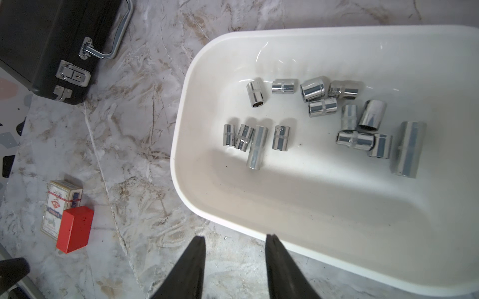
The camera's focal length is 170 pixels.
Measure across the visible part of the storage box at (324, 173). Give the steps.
Actual span ≈ 16.8 cm
Edge pixels: (324, 28), (324, 262)
Span in pixels = 262 − 28 = 234 px
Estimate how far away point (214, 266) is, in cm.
21.8
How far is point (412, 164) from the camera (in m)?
0.150
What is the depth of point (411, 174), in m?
0.150
